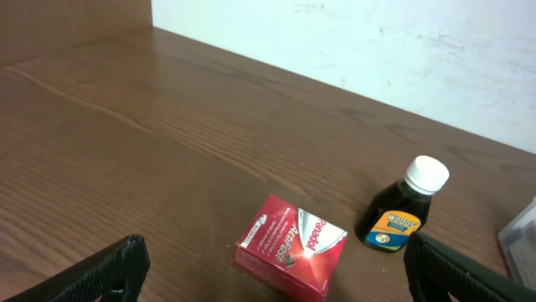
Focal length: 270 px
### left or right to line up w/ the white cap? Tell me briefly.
The white cap? right.

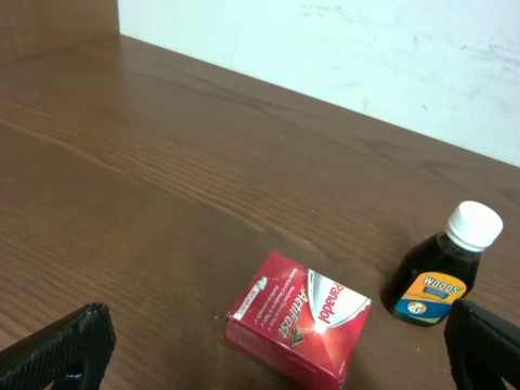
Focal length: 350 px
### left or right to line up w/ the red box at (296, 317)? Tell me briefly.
The red box? right.

